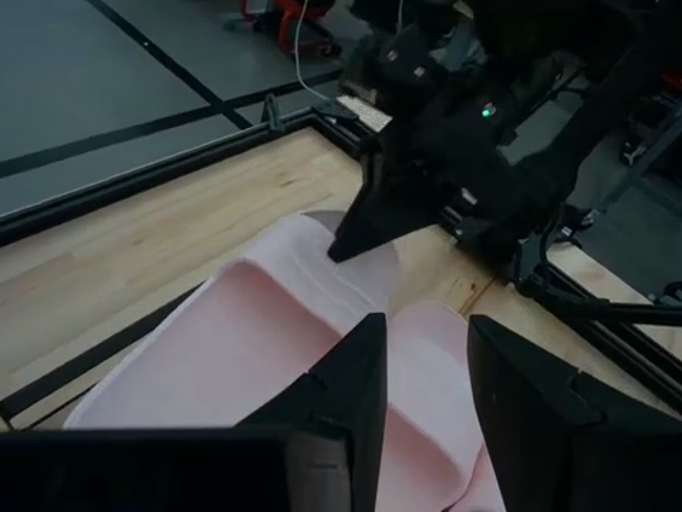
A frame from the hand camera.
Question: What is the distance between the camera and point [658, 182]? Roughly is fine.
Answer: 235 cm

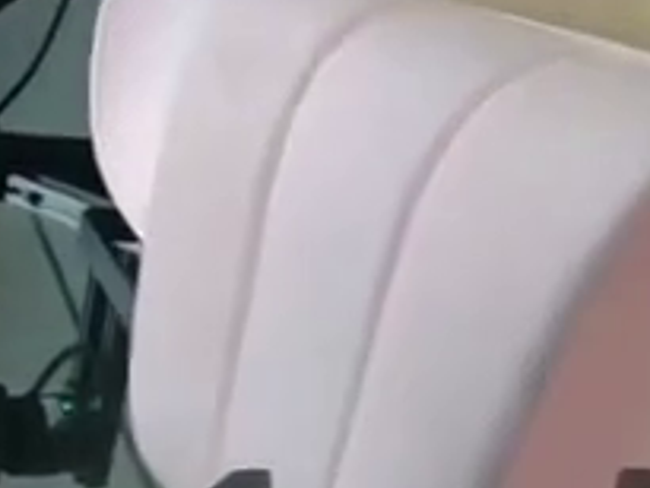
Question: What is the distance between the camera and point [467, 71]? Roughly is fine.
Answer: 13 cm

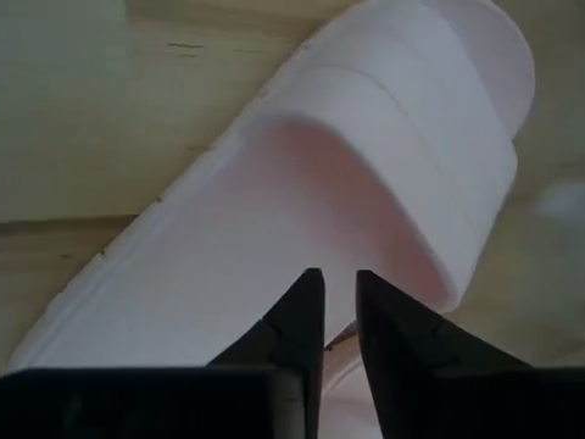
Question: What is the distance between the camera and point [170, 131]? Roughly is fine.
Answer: 14 cm

